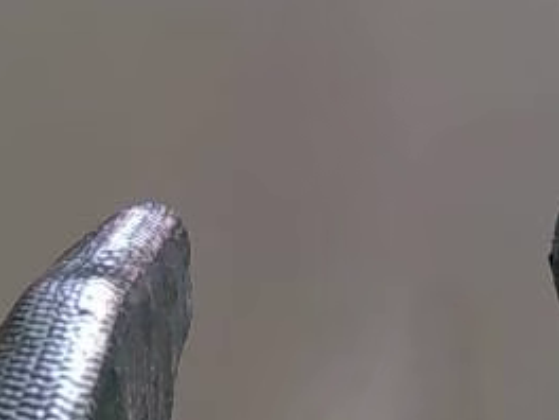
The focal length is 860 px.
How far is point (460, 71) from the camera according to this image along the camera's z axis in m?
0.16

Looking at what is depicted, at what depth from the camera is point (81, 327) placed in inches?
2.75

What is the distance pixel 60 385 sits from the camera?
6.5cm

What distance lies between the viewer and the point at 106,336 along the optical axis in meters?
0.07

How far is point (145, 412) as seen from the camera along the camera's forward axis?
0.256ft

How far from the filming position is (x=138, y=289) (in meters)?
0.08

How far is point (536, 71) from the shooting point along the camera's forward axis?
0.16 m

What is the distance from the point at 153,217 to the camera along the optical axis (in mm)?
96

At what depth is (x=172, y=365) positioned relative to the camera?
93mm
